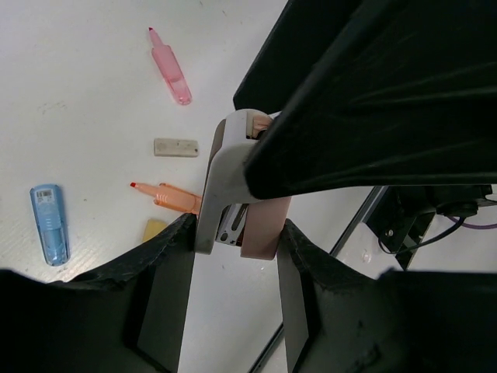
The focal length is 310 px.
The blue marker located at (47,201), length end to end (cm)? Answer in JSON.
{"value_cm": 8.5}
Guess how far the blue marker located at (47,201) is from the lens. Answer in cm. Answer in JSON.
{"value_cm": 31.3}
